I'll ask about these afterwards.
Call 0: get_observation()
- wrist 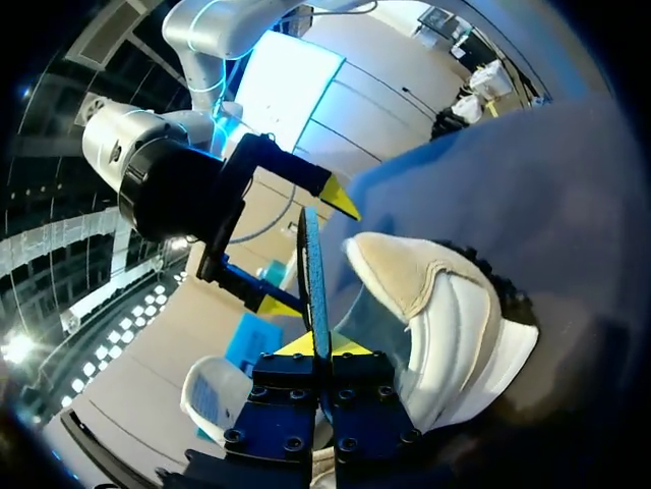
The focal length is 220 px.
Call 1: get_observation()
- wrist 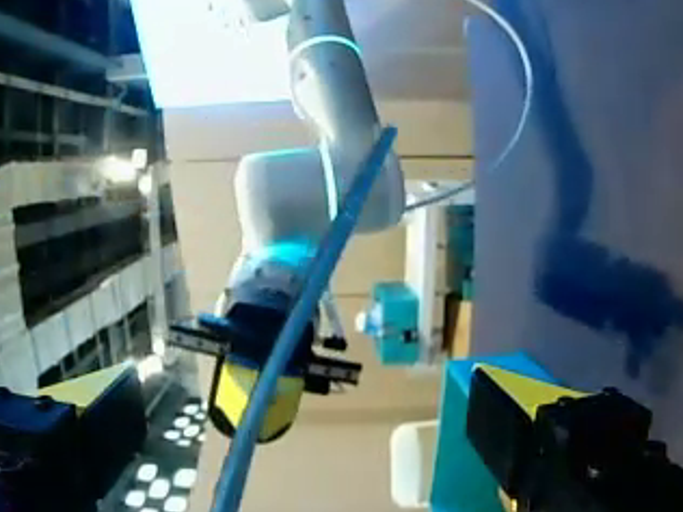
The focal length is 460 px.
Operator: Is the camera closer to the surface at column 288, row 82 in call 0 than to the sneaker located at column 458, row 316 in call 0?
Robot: No.
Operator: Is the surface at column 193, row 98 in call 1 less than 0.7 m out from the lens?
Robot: No.
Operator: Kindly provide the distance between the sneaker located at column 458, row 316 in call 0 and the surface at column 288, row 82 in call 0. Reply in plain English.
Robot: Straight-line distance, the sneaker located at column 458, row 316 in call 0 to the surface at column 288, row 82 in call 0: 1.71 m.
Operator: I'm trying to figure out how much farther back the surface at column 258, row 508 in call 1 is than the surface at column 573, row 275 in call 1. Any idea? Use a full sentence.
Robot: Measured from the camera, the surface at column 258, row 508 in call 1 sits behind the surface at column 573, row 275 in call 1 by 1.71 m.
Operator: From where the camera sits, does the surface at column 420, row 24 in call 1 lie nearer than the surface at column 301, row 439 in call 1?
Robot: Yes.
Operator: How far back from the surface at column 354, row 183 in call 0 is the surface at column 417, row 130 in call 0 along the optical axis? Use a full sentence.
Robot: Seen from the camera, the surface at column 417, row 130 in call 0 lies further off than the surface at column 354, row 183 in call 0 by about 1.04 m.
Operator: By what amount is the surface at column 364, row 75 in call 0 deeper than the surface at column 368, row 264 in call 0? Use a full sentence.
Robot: Seen from the camera, the surface at column 364, row 75 in call 0 lies further off than the surface at column 368, row 264 in call 0 by about 1.59 m.
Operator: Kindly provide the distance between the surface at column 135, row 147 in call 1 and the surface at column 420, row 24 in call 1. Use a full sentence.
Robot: The real-world distance between the surface at column 135, row 147 in call 1 and the surface at column 420, row 24 in call 1 is approximately 5.35 m.
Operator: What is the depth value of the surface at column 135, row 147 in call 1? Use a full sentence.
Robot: The distance from the camera to the surface at column 135, row 147 in call 1 is 6.05 m.
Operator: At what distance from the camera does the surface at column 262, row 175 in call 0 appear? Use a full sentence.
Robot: The distance from the camera to the surface at column 262, row 175 in call 0 is 2.04 m.
